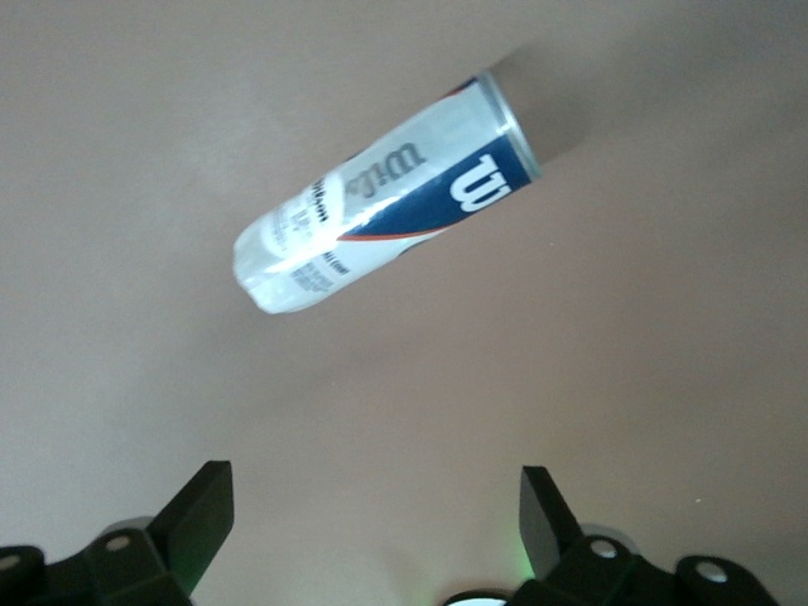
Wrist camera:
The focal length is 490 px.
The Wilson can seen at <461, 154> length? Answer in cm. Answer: Roughly 21.0 centimeters.
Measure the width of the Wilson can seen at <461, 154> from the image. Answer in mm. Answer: Somewhere near 67 millimeters.
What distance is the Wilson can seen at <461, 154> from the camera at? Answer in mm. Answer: I'd say 280 millimeters.
